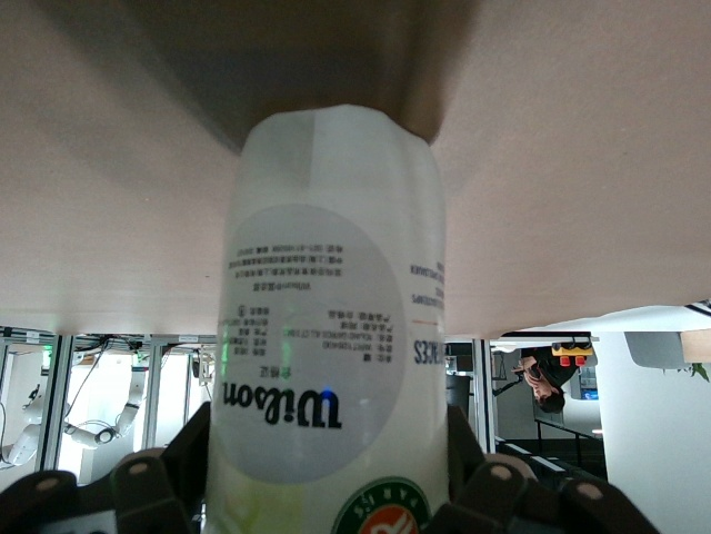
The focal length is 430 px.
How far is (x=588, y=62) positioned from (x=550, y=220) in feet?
0.412

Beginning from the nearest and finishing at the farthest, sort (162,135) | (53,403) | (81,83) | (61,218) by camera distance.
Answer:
1. (81,83)
2. (162,135)
3. (61,218)
4. (53,403)

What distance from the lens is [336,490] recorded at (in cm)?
10.6

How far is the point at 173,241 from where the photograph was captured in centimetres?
25.4

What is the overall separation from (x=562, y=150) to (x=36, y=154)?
0.179 m

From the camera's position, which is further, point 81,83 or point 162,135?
point 162,135

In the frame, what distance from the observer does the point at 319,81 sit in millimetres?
108

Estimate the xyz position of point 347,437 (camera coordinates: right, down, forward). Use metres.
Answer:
(-0.003, 0.042, 0.108)

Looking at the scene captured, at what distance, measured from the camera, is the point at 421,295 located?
0.123 meters

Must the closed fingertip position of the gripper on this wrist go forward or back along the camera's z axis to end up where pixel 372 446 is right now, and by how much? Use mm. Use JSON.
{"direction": "back", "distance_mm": 55}

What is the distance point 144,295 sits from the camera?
0.463 metres

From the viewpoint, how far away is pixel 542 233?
23.7 cm

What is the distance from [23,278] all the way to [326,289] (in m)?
0.379

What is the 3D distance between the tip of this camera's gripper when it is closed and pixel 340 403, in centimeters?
6.3

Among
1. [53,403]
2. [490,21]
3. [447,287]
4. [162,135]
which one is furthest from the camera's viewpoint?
[53,403]

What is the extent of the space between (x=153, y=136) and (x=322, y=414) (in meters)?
0.100

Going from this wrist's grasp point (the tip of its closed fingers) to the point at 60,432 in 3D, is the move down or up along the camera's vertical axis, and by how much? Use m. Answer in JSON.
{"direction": "down", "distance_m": 0.372}

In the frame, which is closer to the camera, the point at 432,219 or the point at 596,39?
the point at 596,39

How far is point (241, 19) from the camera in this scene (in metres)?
0.088

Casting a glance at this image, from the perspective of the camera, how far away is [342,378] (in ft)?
0.361

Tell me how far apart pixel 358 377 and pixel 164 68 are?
9.0 centimetres

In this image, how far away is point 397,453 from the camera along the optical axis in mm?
112

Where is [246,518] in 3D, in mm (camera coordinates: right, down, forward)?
(-29, 63, 109)

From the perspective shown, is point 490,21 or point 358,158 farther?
point 358,158

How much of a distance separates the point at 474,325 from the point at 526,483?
789 millimetres

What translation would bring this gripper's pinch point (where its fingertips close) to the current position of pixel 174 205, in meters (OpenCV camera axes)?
(-0.073, -0.092, 0.031)

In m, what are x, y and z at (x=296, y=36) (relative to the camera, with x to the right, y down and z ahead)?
(-0.014, -0.051, 0.093)
